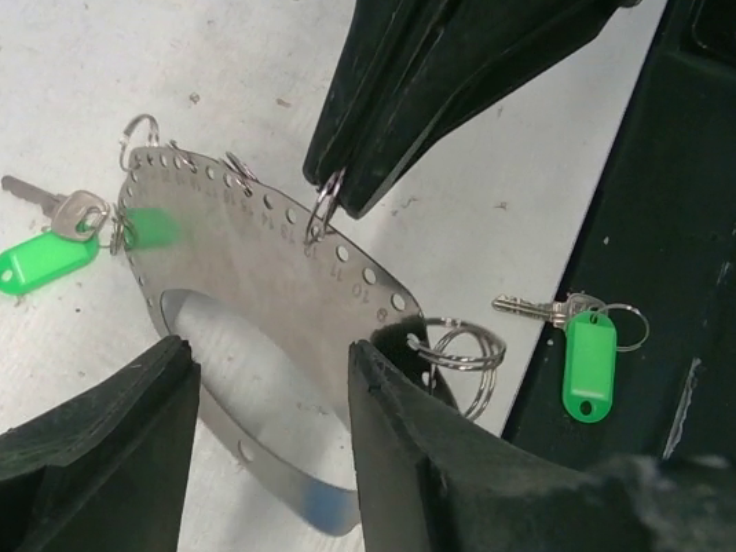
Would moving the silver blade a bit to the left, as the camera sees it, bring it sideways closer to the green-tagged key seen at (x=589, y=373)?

no

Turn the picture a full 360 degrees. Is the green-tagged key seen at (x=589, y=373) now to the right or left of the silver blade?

right

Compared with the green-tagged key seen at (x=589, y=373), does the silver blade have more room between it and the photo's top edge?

no

